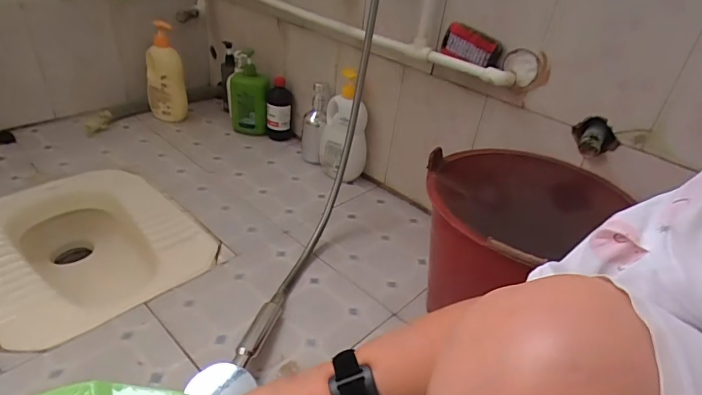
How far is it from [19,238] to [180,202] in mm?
357

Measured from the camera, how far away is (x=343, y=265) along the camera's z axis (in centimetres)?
86.5

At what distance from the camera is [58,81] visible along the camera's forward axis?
47.49 inches

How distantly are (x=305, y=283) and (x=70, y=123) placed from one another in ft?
2.823

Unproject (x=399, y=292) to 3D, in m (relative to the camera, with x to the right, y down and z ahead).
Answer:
(0.088, 0.174, 0.811)

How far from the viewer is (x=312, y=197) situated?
1.044m

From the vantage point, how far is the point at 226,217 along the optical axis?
3.099ft

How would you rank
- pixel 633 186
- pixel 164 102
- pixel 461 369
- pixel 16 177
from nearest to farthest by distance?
pixel 461 369 → pixel 633 186 → pixel 16 177 → pixel 164 102

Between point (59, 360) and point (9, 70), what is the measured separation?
878 millimetres

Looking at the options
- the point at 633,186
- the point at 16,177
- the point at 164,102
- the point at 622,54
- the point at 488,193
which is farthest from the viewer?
the point at 164,102

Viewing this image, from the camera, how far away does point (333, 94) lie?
3.479ft

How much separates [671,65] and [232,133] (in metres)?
0.998

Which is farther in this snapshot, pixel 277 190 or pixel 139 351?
pixel 277 190

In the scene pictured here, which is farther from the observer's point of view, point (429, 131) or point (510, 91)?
point (429, 131)

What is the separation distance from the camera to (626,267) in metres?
0.257

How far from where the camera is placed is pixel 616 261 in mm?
261

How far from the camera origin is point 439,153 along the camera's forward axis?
28.17 inches

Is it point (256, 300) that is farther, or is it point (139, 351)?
point (256, 300)

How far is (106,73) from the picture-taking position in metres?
1.257

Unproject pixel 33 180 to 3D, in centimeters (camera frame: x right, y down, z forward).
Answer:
(-70.3, -3.8, 97.7)

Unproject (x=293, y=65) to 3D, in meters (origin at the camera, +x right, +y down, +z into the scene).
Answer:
(-0.165, -0.381, 1.270)

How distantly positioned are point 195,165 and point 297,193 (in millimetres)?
284

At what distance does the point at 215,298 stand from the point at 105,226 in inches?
17.48
